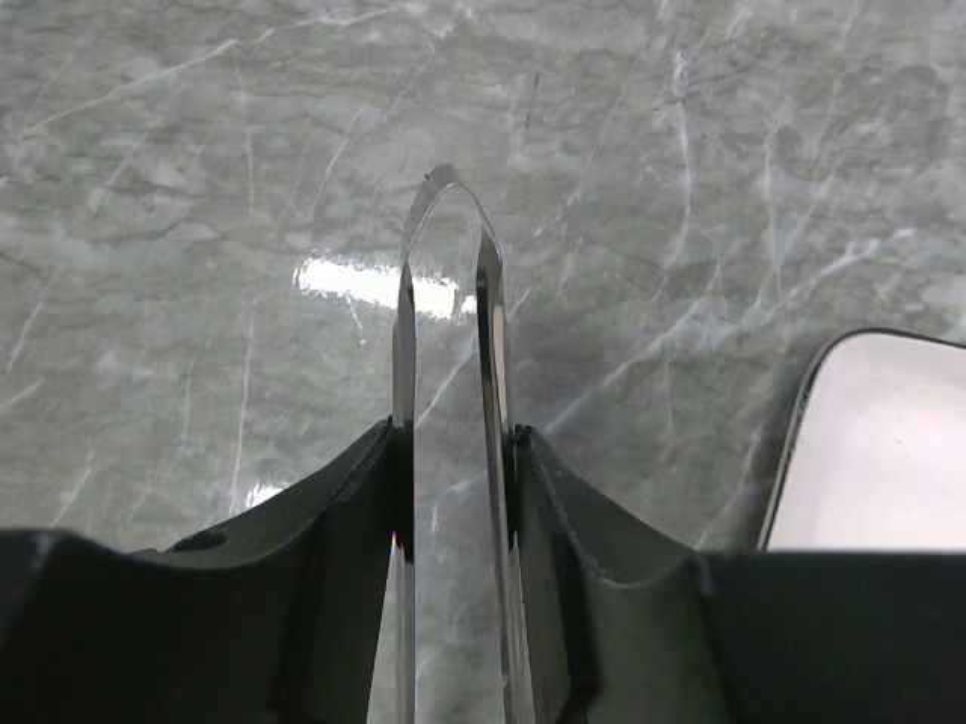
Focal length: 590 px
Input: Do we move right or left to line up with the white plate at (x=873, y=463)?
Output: Looks like right.
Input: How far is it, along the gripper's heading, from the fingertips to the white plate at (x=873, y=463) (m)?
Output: 0.036 metres ahead.
